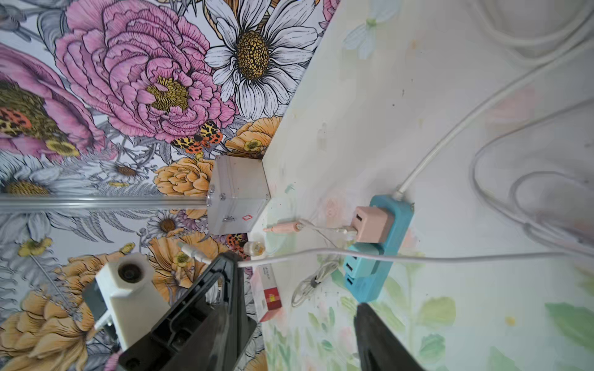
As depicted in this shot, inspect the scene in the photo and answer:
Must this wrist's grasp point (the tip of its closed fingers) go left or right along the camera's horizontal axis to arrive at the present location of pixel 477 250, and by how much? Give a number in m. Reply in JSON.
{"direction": "right", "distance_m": 0.204}

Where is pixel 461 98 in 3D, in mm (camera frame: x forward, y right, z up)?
(243, 199, 104)

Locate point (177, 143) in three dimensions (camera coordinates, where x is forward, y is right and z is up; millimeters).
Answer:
(650, -357, 145)

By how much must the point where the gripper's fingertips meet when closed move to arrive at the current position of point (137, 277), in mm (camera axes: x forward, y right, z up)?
(94, -141, -20)

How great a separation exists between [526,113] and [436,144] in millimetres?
77

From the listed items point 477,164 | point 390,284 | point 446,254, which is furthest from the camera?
point 390,284

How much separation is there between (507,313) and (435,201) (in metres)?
0.121

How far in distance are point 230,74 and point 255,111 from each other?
0.125 m

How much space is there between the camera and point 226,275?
0.155m

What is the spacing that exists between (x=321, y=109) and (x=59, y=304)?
898 mm

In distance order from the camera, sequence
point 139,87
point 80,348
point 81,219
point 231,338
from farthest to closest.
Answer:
point 81,219, point 80,348, point 139,87, point 231,338

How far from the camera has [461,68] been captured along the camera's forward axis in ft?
0.799

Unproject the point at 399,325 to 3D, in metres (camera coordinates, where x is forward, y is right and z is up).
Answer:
(0.305, 0.158, -0.180)

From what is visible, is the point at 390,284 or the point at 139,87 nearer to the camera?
the point at 390,284

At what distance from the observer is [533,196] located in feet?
0.635

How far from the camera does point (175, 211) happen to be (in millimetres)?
875

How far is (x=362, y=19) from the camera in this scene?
14.58 inches

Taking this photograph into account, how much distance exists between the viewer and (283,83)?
56.9 cm

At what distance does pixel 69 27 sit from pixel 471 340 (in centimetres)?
75.4

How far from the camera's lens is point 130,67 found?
44.7 cm

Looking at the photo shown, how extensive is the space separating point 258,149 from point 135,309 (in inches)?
25.06

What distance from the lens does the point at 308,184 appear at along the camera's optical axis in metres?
0.505

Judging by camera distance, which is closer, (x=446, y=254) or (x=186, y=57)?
(x=446, y=254)

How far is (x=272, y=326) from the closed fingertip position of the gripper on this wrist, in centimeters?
66.7

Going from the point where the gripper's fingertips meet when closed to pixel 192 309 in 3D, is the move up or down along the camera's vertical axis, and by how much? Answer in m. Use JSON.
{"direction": "down", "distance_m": 0.032}

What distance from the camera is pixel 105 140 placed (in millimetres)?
581

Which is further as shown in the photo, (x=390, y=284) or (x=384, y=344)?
(x=390, y=284)
